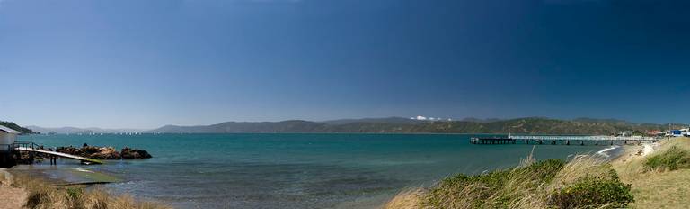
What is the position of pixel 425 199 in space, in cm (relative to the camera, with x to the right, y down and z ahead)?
(175, 206, 978)

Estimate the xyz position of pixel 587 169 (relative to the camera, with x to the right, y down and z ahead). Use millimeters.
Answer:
(5143, 1383, 9539)

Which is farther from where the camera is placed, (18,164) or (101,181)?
(18,164)

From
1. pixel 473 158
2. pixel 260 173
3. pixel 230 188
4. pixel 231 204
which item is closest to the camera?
pixel 231 204

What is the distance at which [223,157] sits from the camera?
61.3 metres

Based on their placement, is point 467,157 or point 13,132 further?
point 467,157

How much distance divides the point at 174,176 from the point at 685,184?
30764 mm

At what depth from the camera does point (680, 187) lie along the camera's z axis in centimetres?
1077

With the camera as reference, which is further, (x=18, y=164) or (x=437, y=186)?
(x=18, y=164)

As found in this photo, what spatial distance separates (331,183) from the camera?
2800 cm

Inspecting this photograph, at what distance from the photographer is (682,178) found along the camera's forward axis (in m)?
12.0

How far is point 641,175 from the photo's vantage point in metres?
15.3

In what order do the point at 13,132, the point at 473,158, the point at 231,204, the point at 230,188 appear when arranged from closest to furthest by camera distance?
the point at 231,204 < the point at 230,188 < the point at 13,132 < the point at 473,158

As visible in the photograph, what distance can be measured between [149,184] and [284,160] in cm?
2583

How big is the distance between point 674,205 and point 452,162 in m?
41.0

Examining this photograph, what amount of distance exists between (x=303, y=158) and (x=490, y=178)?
49.9m

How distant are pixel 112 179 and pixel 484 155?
173 feet

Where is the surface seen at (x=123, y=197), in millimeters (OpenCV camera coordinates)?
(-7035, 2954, 14266)

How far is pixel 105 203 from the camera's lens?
1245 centimetres

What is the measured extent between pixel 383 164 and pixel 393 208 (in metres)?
35.9

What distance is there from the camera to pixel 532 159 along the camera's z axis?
11312mm

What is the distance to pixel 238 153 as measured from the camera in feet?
237

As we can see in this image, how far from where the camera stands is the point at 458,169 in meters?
38.9
